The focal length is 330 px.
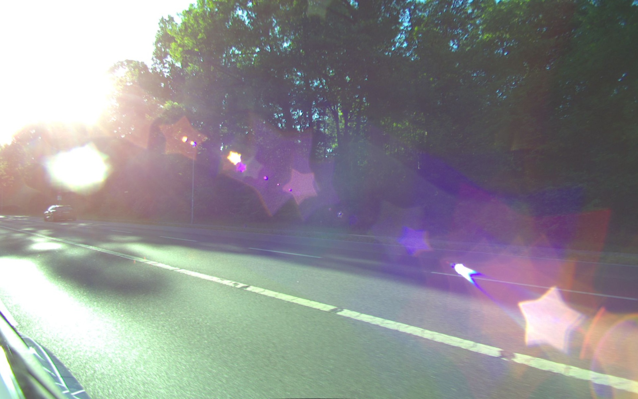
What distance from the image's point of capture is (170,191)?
109 ft

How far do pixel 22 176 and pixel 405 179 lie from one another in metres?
71.0

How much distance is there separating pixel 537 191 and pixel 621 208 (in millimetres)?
2622

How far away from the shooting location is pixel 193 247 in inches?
441

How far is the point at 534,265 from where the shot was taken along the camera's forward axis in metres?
6.95

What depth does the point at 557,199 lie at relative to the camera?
481 inches

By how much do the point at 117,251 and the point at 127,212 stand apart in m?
32.4

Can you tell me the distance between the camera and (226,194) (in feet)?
97.3

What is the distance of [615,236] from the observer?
1094cm

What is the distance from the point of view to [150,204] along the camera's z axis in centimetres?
3524

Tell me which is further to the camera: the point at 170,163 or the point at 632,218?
the point at 170,163

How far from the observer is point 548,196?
43.1 ft

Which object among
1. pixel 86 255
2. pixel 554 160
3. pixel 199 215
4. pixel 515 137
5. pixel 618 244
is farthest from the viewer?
pixel 199 215

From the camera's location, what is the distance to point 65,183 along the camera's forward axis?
5056 centimetres

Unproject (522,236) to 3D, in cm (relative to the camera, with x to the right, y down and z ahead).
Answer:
(789, 139, 1257)

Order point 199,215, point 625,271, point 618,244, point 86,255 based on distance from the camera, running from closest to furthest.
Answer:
point 625,271 < point 86,255 < point 618,244 < point 199,215

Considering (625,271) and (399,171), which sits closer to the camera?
(625,271)

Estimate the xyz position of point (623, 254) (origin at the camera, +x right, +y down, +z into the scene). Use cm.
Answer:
(768, 135, 822)

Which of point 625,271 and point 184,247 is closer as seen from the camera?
point 625,271

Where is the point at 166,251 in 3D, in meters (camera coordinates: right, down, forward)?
(-4.61, 1.60, 10.39)

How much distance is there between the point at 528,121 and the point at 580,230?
547 centimetres

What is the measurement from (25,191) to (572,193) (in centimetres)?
8266

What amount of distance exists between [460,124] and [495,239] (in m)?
16.6
